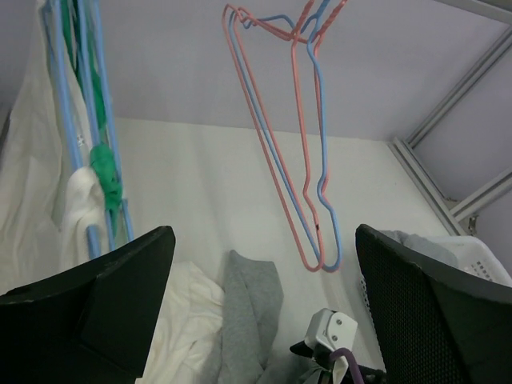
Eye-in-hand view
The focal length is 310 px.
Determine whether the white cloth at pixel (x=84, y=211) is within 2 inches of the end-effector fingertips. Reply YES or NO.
NO
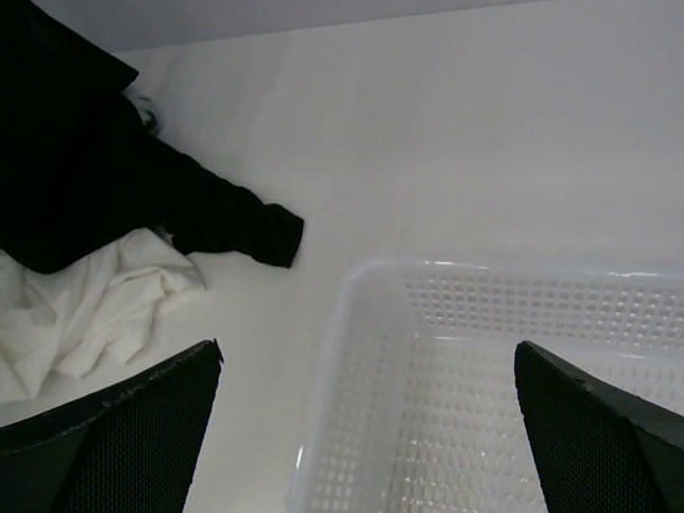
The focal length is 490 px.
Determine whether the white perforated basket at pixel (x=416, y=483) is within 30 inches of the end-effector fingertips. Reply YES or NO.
YES
